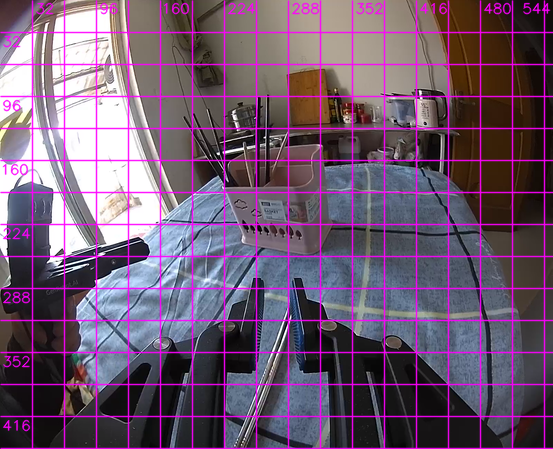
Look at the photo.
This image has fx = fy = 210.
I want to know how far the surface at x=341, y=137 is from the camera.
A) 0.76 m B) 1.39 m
B) 1.39 m
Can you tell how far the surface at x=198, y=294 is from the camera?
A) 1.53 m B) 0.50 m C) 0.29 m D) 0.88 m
C) 0.29 m
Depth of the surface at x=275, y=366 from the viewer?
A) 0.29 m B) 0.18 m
B) 0.18 m
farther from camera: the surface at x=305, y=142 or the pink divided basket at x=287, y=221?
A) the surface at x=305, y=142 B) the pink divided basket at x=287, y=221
A) the surface at x=305, y=142
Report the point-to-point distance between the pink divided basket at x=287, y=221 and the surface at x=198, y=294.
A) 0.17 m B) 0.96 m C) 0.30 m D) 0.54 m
A) 0.17 m
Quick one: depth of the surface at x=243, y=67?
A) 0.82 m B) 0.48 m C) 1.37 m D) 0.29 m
C) 1.37 m
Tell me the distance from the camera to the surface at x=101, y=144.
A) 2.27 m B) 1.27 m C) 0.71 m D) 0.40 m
A) 2.27 m
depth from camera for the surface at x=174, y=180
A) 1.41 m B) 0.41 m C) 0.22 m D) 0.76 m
A) 1.41 m
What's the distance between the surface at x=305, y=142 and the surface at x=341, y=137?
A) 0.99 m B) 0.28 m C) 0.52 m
B) 0.28 m
